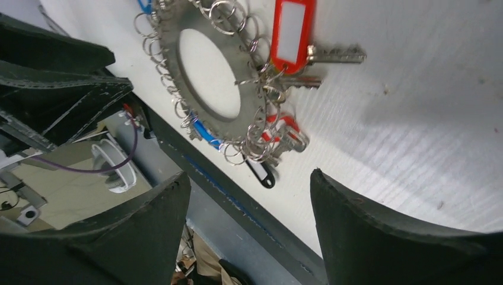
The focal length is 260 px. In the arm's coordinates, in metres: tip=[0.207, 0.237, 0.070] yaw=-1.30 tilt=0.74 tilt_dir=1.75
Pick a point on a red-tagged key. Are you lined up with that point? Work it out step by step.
Red-tagged key: pixel (289, 27)
Spot straight below the gripper: (305, 125)
Offset right in the image ≈ -0.021 m
Offset up in the image ≈ 0.062 m
Image right, in the arm's axes = (cos(yaw), sin(yaw)) = (cos(-1.30), sin(-1.30)) = (0.267, -0.964)
Image up, in the arm's axes = (-sin(yaw), cos(yaw)) = (0.964, 0.267)
Move = offset right × image right + offset up × image up = -0.021 × (0.267, -0.964) + 0.062 × (0.964, 0.267) = (0.054, 0.037) m
Target = tip + move = (0.207, 0.237) + (0.054, 0.037) = (0.261, 0.274) m
Distance to move = √(0.054² + 0.037²) = 0.065 m
Lined up (within 0.02 m)? 0.065 ≥ 0.02, so no
